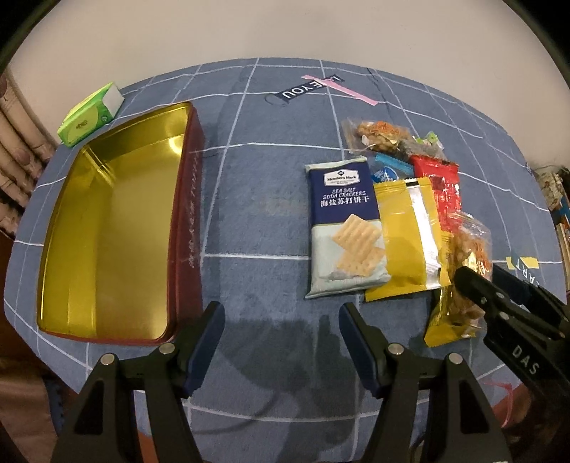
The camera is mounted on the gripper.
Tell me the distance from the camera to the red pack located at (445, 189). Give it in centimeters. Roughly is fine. 16 cm.
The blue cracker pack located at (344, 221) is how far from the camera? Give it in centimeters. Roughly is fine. 16 cm.
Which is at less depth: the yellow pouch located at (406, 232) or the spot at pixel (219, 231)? The yellow pouch located at (406, 232).
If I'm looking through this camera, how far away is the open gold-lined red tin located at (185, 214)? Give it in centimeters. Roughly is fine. 15 cm.
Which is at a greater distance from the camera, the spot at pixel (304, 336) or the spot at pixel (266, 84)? The spot at pixel (266, 84).
